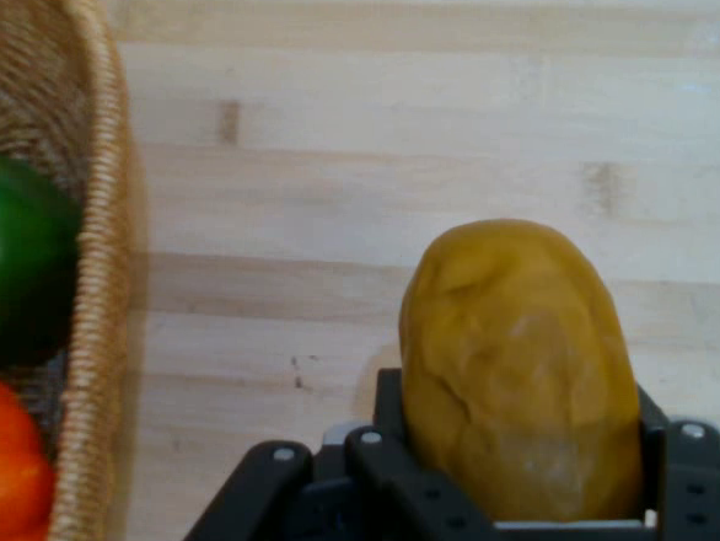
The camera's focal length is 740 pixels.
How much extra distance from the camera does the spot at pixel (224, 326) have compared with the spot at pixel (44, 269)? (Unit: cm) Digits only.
5.7
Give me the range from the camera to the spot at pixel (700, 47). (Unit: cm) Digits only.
30.5
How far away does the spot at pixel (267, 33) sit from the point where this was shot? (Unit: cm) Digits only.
32.3
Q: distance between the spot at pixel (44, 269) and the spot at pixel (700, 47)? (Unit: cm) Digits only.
26.3
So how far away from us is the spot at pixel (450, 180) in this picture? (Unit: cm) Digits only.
29.5
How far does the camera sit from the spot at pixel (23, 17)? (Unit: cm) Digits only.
29.3
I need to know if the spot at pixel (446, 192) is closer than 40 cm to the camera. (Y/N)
Y
